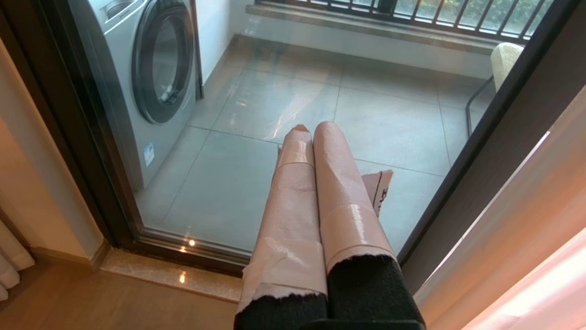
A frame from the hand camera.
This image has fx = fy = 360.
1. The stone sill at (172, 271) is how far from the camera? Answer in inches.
49.5 inches
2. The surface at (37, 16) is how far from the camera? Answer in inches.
24.9 inches
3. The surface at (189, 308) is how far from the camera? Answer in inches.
46.7 inches
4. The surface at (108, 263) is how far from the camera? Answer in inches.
49.3 inches
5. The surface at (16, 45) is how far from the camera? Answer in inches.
26.7 inches
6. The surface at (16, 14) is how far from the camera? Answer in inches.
24.9 inches
